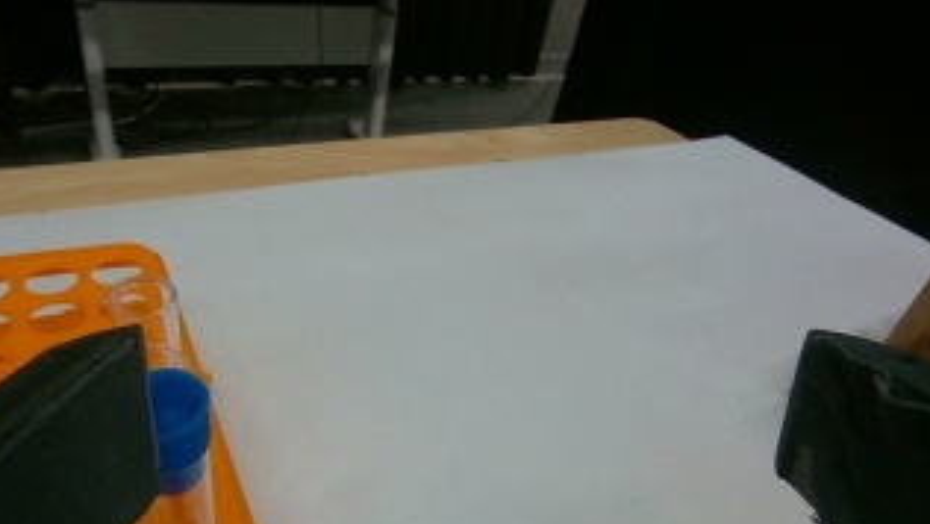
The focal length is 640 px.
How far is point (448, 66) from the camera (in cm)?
240.4
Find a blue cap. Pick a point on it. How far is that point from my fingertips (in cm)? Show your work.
Where the fingertips would meet: at (464, 364), depth ≈ 11.2 cm
Blue cap: at (178, 390), depth ≈ 11.2 cm
Ahead = object depth - fingertip depth = 11.2 - 11.2 = 0.0 cm
Right of the fingertips ≈ -5.0 cm
Down from the fingertips ≈ 0.4 cm
Straight-line distance = sqrt(ahead^2 + right^2 + down^2) = sqrt(0.0^2 + (-5.0)^2 + 0.4^2) = 5.0 cm
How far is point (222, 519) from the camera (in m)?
0.169
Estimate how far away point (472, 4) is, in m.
2.283
